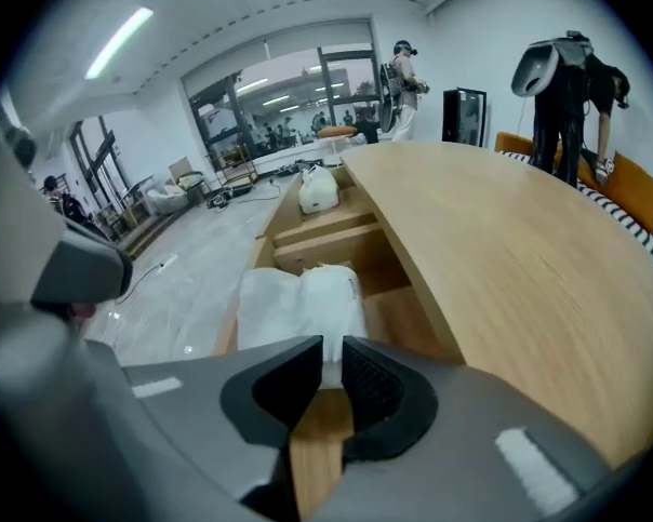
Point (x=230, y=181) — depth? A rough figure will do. The depth is 2.7m.
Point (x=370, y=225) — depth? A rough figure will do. The depth is 0.2m.
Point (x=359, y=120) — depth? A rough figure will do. The depth is 2.3m.
